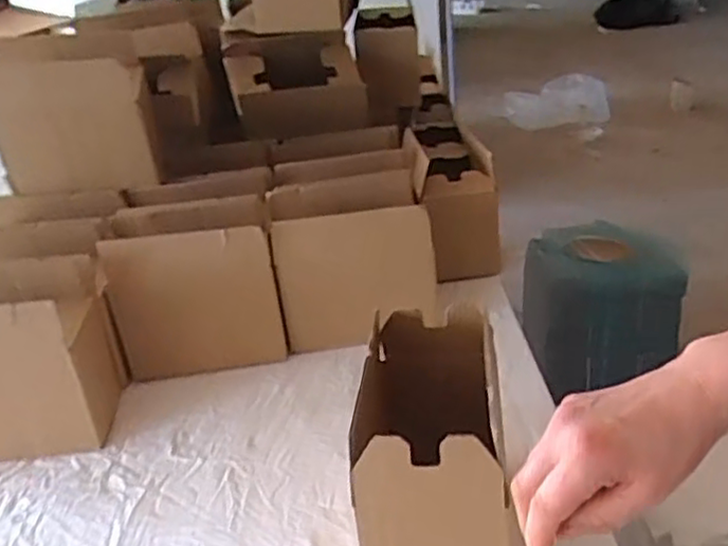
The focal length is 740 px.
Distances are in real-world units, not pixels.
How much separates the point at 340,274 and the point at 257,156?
0.439 m

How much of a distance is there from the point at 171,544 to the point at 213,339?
34.7 cm

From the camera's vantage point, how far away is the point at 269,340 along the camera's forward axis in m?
1.131

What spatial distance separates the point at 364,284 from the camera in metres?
1.103

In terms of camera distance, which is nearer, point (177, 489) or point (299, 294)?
point (177, 489)

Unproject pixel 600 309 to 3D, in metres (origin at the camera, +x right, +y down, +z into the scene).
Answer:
(0.494, 0.076, 1.506)

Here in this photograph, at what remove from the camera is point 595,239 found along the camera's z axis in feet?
5.435

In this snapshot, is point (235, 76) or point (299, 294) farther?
point (235, 76)

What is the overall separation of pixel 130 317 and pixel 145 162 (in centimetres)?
30.4

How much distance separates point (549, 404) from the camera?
3.246 ft

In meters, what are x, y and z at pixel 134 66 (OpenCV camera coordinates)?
(-0.392, -0.356, 1.292)

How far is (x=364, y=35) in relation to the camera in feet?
5.042

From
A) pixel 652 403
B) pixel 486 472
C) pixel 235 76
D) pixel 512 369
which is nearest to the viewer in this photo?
pixel 652 403

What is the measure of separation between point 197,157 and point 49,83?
0.285 metres

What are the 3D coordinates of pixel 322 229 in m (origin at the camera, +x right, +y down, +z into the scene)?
(-0.058, -0.062, 1.041)

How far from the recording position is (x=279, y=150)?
1397 millimetres

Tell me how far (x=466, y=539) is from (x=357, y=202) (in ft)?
2.215

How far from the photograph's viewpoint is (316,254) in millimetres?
1068

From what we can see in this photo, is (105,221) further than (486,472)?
Yes

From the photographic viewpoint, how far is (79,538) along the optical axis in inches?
34.19

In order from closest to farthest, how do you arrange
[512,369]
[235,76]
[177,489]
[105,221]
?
[177,489] < [512,369] < [105,221] < [235,76]

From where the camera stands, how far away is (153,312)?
1.092 m

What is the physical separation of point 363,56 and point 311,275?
2.342 ft
